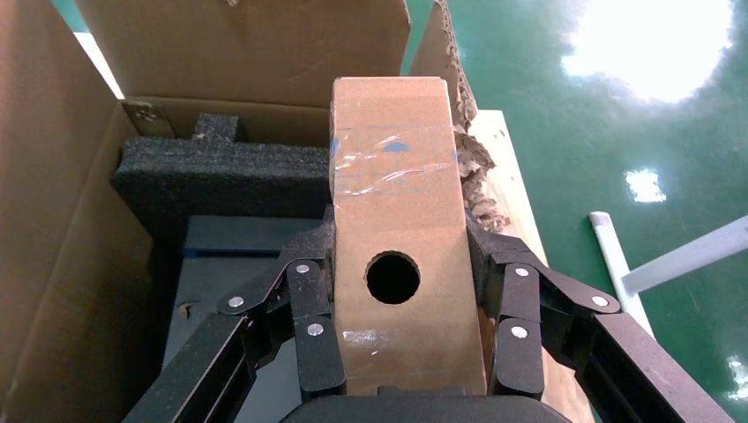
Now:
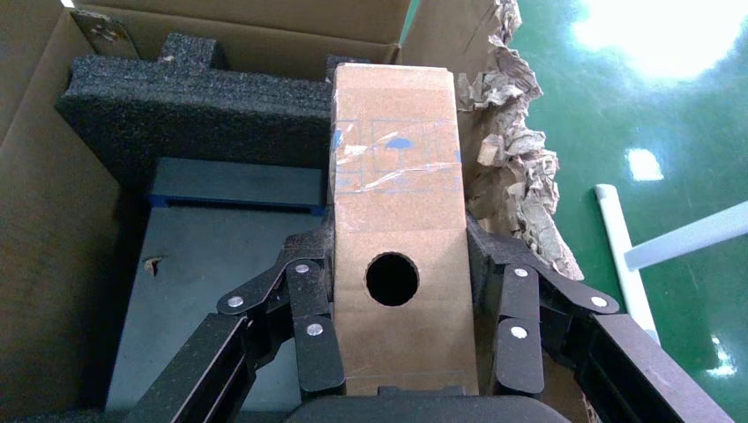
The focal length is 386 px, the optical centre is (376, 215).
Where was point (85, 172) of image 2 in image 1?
[129, 232]
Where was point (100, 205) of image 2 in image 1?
[141, 259]
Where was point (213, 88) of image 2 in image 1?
[237, 158]
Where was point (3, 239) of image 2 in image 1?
[72, 294]
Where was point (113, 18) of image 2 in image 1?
[154, 104]
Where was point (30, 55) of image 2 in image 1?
[93, 143]
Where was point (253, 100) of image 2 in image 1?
[271, 167]
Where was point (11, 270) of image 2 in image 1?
[77, 319]
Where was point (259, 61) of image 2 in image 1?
[274, 129]
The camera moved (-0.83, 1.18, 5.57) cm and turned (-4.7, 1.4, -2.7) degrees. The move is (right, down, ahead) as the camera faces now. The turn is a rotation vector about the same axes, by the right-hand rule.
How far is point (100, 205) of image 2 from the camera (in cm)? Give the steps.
Same point in image 1: (141, 259)
Lens distortion: small
Without the rotation = (141, 259) rotated by (4.7, -1.4, 2.7) degrees = (128, 216)
Disparity in x = 128 - 100 = 28 px
Pixels from centre = 128 - 376 = -248 px
Depth = (focal length × move right - pixels from centre × move ahead) / disparity = (386 × (-0.83) - (-248) × 5.57) / 28 = (-320.38 - (-1381.36)) / 28 = 1060.98 / 28 = 37.9 cm
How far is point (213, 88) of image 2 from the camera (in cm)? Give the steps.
Same point in image 1: (237, 158)
Lens distortion: small
Without the rotation = (237, 158) rotated by (4.7, -1.4, 2.7) degrees = (228, 118)
Disparity in y = 118 - 88 = 30 px
Pixels from centre = 118 - 215 = -97 px
Depth = (focal length × move down - pixels from centre × move ahead) / disparity = (386 × 1.18 - (-97) × 5.57) / 30 = (455.48 - (-540.29)) / 30 = 995.77 / 30 = 33.2 cm
